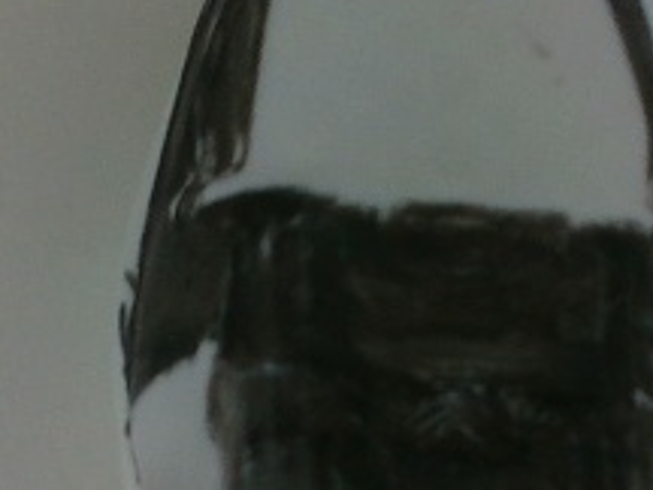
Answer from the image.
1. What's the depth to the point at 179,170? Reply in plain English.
Relative to the camera, the point at 179,170 sits at a depth of 10.6 centimetres.
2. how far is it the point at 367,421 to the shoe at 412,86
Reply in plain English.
Measured in 3D, the distance from the point at 367,421 to the shoe at 412,86 is 2.7 centimetres.
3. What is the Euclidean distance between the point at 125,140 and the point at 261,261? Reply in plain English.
The direct distance between the point at 125,140 and the point at 261,261 works out to 7.2 centimetres.
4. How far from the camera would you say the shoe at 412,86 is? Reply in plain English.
The distance between the lens and the shoe at 412,86 is 10.2 centimetres.
